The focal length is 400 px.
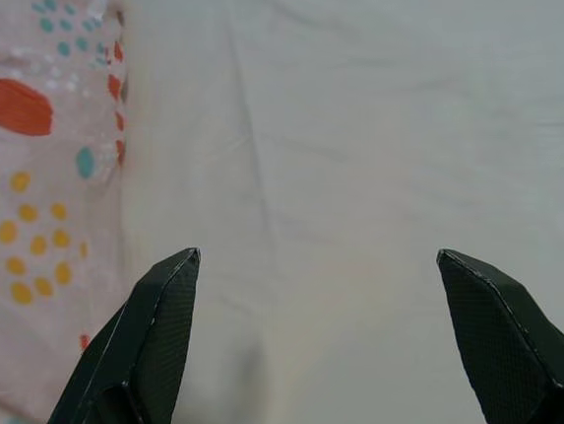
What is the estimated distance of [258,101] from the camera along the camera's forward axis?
1.493 ft

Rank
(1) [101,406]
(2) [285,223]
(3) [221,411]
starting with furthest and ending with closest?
(2) [285,223]
(3) [221,411]
(1) [101,406]

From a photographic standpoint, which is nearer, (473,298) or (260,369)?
(473,298)

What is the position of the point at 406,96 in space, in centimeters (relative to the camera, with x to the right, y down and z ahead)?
(13.4, -12.5, 42.6)

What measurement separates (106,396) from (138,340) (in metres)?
0.011

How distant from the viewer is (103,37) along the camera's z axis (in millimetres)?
514

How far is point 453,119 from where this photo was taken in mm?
402

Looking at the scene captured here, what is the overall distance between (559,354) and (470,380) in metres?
0.028

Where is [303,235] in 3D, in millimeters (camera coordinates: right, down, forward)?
(19, 21, 354)

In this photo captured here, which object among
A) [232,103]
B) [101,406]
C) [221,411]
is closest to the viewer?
[101,406]

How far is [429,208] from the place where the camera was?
13.81 inches

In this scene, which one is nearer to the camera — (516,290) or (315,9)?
(516,290)

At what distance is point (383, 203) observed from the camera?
1.178ft

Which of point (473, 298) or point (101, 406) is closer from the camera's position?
point (101, 406)

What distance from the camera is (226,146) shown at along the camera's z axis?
426 millimetres

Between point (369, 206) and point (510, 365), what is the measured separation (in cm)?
28.7

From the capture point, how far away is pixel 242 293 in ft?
1.102

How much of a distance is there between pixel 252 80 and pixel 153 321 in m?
0.434

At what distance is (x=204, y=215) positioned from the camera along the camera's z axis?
0.384 metres

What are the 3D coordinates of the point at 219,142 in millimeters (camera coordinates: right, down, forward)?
(-68, -75, 430)

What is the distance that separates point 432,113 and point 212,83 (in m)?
0.256

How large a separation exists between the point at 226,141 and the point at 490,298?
0.373m

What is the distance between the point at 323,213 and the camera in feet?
1.189
